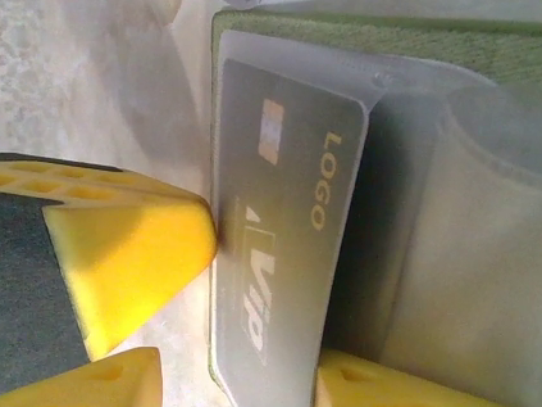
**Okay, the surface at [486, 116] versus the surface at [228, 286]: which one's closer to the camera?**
the surface at [486, 116]

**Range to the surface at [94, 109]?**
8.4 inches

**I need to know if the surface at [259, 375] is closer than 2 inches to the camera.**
no

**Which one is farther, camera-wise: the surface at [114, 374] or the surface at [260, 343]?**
the surface at [260, 343]

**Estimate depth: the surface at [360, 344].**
3.7 inches

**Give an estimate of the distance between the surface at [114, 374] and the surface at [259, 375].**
1.4 inches

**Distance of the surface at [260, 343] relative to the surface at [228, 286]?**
0.7 inches

